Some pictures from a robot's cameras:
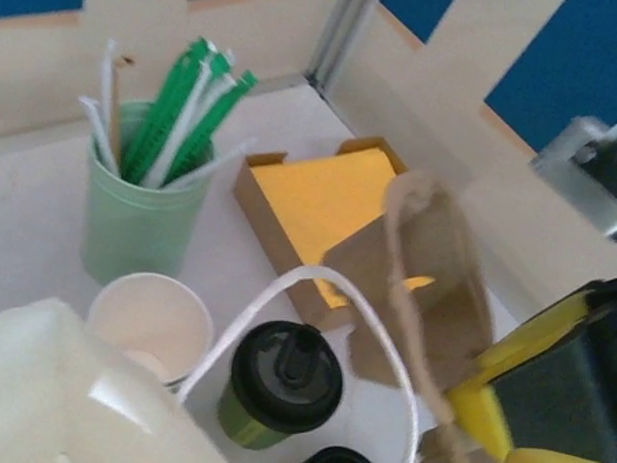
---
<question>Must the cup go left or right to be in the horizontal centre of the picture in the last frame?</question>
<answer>right</answer>
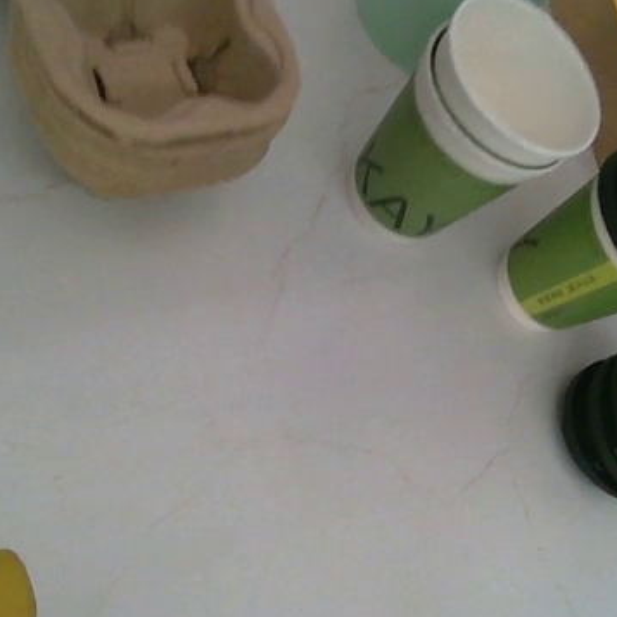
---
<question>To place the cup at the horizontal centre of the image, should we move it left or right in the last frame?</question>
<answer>left</answer>
